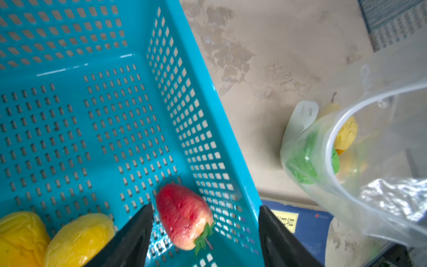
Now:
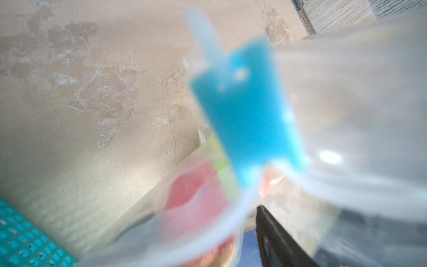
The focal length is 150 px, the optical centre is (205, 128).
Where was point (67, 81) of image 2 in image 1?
[210, 42]
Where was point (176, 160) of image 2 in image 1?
[263, 128]
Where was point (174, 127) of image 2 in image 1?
[267, 103]
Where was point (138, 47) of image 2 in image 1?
[256, 37]
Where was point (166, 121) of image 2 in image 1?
[262, 96]
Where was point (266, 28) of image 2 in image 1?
[347, 58]
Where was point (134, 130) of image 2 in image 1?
[241, 93]
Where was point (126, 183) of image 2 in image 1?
hidden
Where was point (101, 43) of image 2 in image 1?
[234, 25]
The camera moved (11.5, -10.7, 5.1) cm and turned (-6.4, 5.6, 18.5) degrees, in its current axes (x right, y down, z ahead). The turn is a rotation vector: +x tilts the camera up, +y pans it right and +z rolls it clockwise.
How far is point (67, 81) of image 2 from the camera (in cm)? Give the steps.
Same point in image 1: (210, 42)
Lens distortion: small, but non-square pixels can throw off triangulation
Depth by eye ~ 19.8 cm
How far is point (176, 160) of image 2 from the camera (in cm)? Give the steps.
Same point in image 1: (263, 128)
Lens distortion: small
Corrected for the turn = (263, 128) rotated by (6.4, -5.6, -18.5) degrees = (242, 96)
Disparity in x = 242 - 176 = 66 px
Pixels from centre = 242 - 205 = 37 px
Depth = (focal length * move right - pixels from centre * move ahead) / disparity = (150 * 11.5 - 37 * 5.1) / 66 = (1725 - 188.7) / 66 = 1536.3 / 66 = 23.3 cm
